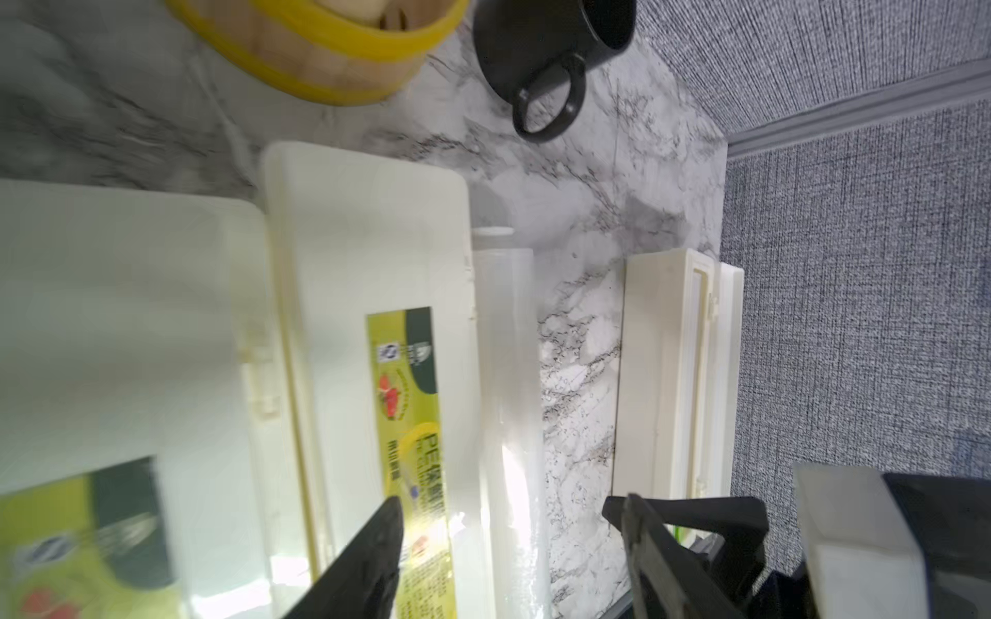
Query: how far up or down should you move the gripper, in its own frame, to line up on the black handled cup? Measure in millimetres. Answer in a sentence.
Result: The up/down move of the end effector in its own frame that lines it up with the black handled cup is 137 millimeters up.
Query: The label seen at (400, 334): nearer than 100 millimeters to the end effector's fingertips?
Result: Yep.
Query: Guess how far the black handled cup is from the lens. Measure in millimetres. Answer in a sentence.
Result: Relative to the camera, the black handled cup sits at a depth of 232 millimeters.
